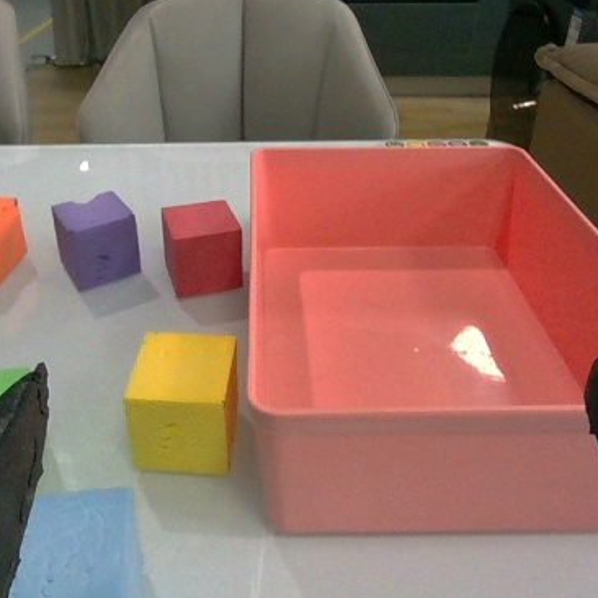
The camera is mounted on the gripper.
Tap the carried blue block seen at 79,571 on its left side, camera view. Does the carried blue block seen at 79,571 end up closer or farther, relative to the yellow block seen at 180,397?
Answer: closer
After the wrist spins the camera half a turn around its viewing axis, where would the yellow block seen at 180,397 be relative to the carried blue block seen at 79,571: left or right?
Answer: left
